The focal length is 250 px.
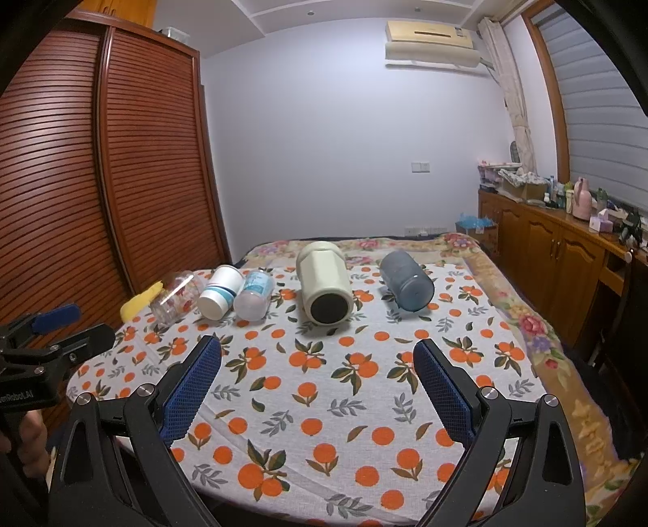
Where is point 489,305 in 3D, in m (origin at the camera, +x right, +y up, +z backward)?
(0.284, -0.060, -0.339)

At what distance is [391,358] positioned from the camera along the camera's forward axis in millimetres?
285

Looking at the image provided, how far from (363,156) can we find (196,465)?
7.419 feet

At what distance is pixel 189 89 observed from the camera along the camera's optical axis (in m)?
1.004

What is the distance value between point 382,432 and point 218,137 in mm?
2618

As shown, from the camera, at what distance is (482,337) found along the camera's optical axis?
11.13 inches

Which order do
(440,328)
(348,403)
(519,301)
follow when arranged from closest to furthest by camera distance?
(348,403), (440,328), (519,301)

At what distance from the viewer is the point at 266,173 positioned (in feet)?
7.222

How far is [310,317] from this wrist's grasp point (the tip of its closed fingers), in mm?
225

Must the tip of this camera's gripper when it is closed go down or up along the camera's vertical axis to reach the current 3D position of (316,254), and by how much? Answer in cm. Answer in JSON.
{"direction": "up", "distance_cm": 6.1}

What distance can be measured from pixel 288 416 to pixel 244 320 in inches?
8.11

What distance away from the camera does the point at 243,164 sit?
7.184ft

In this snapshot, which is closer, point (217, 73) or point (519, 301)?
point (519, 301)

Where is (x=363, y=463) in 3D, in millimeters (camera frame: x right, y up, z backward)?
(40, -168, -166)

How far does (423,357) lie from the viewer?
0.102 m

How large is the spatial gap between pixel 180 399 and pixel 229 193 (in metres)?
2.546

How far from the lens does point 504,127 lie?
1.611 m

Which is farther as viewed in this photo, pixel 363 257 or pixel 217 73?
pixel 217 73

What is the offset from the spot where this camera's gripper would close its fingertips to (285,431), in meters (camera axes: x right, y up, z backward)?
(-0.032, -0.122, -0.077)

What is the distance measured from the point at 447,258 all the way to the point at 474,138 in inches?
59.91

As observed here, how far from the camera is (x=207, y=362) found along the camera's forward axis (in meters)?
0.096

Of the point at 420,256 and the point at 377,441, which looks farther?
the point at 420,256

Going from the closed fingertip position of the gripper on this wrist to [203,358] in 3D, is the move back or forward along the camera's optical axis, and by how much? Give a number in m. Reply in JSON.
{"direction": "back", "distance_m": 0.036}

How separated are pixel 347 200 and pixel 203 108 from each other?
1451 mm

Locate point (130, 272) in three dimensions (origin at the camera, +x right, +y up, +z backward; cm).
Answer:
(-72.1, -1.1, -76.2)

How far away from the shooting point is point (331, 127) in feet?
6.390

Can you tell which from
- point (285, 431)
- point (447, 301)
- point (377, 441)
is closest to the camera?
point (377, 441)
